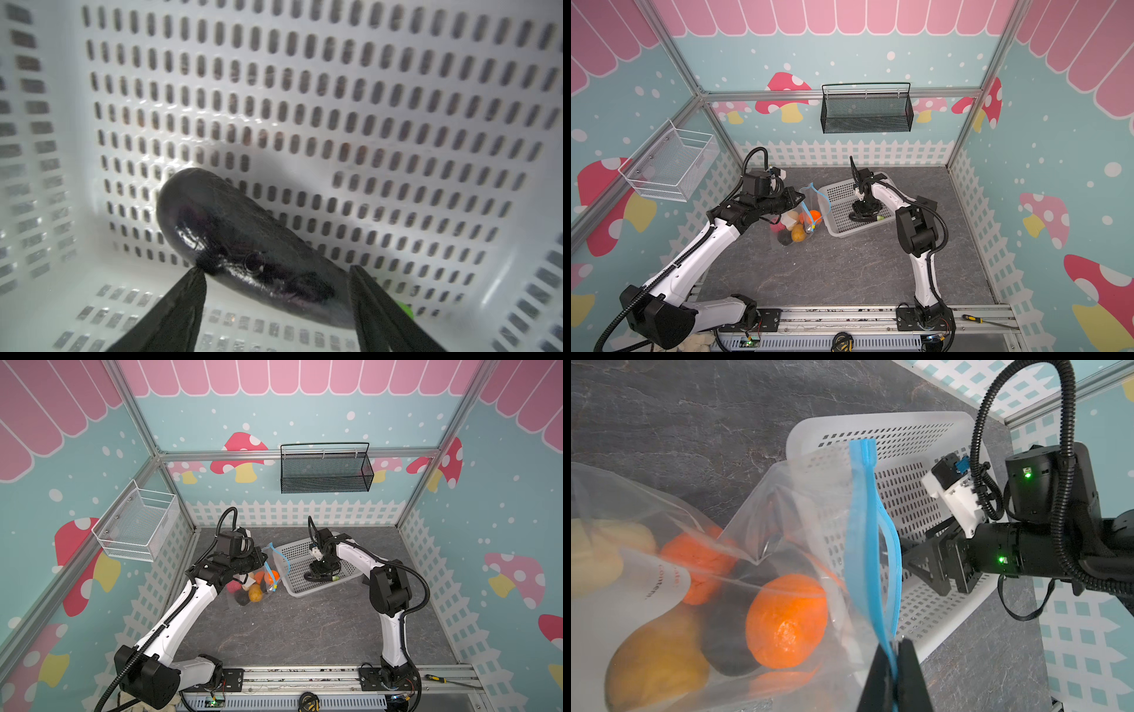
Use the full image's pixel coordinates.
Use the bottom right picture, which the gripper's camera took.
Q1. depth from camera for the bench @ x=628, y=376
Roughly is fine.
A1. ~29 centimeters.

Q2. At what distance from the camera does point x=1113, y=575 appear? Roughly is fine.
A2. ~19 centimeters.

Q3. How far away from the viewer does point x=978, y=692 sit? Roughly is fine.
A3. ~50 centimeters.

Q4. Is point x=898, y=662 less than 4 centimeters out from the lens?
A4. No.

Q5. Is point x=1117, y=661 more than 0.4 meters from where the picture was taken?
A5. Yes.

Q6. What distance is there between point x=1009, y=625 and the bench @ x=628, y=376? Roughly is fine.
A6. ~72 centimeters.

